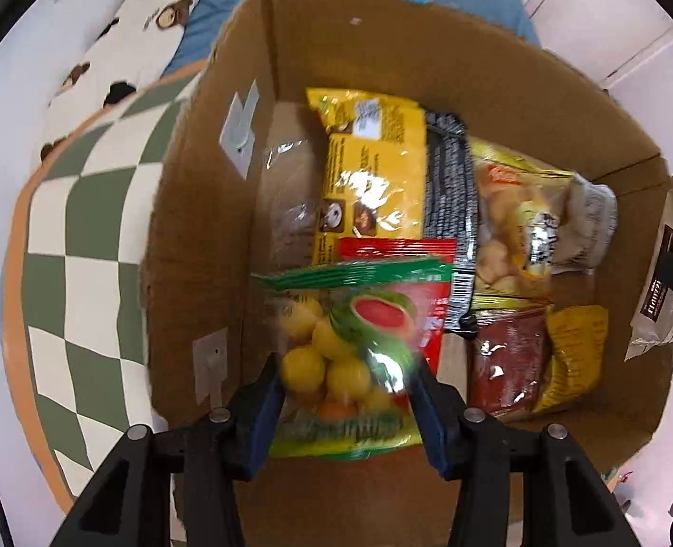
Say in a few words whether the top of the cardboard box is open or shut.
It is open.
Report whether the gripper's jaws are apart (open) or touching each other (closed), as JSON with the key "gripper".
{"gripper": "open"}
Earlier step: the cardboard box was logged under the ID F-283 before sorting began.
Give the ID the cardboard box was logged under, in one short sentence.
The cardboard box was logged under the ID F-283.
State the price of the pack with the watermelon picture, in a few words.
Can't tell from the photo.
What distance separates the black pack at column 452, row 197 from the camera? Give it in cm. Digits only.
15.6
